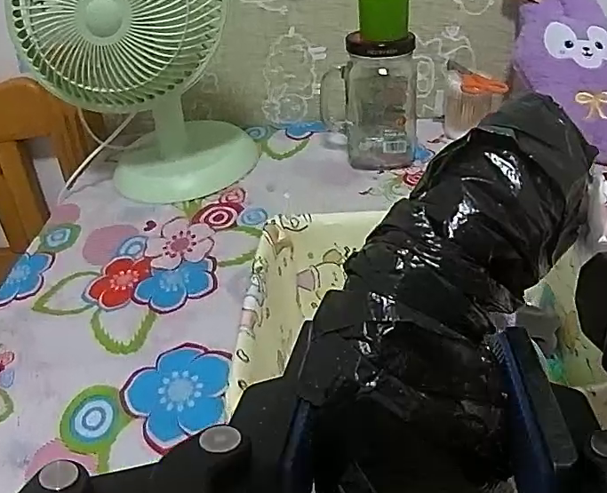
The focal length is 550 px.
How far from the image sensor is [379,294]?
0.091m

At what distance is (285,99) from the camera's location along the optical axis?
2.276 ft

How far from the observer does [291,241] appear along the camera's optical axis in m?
0.345

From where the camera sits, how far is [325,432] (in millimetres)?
87

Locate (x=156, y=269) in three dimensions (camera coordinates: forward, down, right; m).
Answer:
(0.477, 0.022, -0.131)

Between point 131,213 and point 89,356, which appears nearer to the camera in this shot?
point 89,356

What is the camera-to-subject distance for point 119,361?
0.387 m

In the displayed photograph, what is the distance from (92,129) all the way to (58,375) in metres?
0.420

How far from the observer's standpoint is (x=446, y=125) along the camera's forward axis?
2.090 feet

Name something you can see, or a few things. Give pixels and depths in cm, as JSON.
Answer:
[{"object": "pale fabric storage box", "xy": [272, 278], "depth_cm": 32.0}]

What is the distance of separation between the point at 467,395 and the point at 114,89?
0.458m

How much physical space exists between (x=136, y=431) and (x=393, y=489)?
0.293 m

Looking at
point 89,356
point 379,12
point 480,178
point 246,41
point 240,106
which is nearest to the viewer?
point 480,178

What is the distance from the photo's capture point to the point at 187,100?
0.705m

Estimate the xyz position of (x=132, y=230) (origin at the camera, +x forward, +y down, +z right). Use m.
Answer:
(0.531, -0.013, -0.172)

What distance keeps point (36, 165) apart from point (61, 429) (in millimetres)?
543

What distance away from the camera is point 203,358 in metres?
0.386
